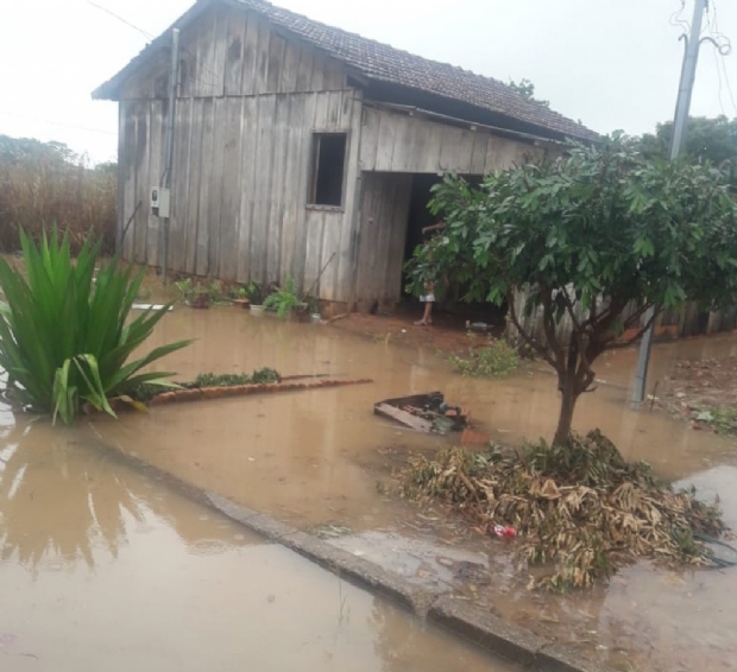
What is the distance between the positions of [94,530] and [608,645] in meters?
2.75

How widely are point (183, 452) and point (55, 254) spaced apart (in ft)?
7.10

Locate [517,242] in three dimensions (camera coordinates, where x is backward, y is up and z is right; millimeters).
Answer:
(-4605, 586, 936)

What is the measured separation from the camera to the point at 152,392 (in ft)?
21.6

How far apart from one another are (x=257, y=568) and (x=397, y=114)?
29.3 feet

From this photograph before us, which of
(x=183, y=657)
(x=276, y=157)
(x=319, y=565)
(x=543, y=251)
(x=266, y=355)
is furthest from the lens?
(x=276, y=157)

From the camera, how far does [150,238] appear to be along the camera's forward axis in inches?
635

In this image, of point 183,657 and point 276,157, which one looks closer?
point 183,657

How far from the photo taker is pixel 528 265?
15.5 ft

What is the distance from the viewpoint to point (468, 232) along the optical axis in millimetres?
4973

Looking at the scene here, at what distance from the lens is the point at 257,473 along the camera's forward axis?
519cm

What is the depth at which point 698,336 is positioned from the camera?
14.6 meters

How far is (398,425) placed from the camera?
6.63 metres

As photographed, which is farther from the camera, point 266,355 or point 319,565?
point 266,355

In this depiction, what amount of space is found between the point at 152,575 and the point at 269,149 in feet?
35.8

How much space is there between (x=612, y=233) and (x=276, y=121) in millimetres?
9953

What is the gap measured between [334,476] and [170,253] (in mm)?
11474

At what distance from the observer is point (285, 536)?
4.11 m

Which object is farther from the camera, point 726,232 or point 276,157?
point 276,157

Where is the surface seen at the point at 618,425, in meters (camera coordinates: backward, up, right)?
(-7.41, -0.91, 2.53)

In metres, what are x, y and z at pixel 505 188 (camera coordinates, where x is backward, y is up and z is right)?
(-4.77, 0.96, 0.89)

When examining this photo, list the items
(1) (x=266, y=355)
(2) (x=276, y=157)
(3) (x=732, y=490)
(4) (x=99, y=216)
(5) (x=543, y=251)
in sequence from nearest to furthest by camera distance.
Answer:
1. (5) (x=543, y=251)
2. (3) (x=732, y=490)
3. (1) (x=266, y=355)
4. (2) (x=276, y=157)
5. (4) (x=99, y=216)

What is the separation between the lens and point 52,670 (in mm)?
2875
